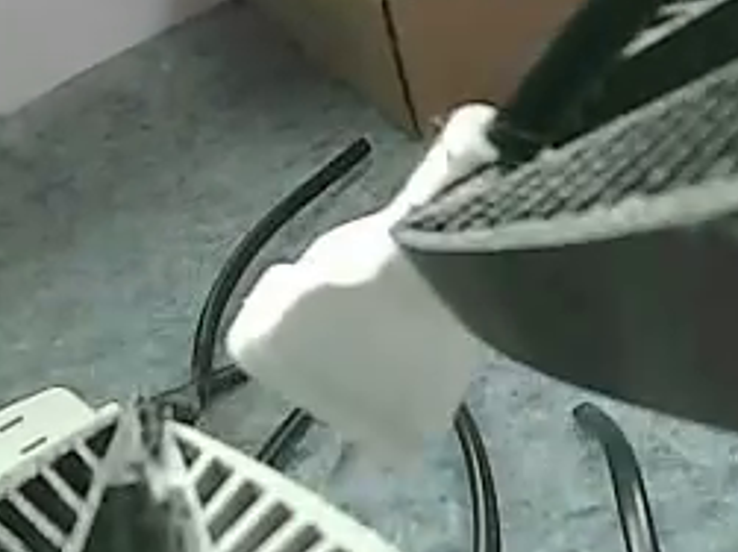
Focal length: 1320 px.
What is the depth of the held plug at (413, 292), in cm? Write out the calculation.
True size: about 2.0 cm
Endpoints: (351, 220), (478, 367)
Apparent size = sqrt((478 - 351)^2 + (367 - 220)^2) = 194 px
Depth = focal length * true size / apparent size = 1320 * 2.0 / 194 = 13.6 cm
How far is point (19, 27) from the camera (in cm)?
48.2
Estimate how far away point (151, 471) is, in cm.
11.9
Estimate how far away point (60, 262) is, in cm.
40.2
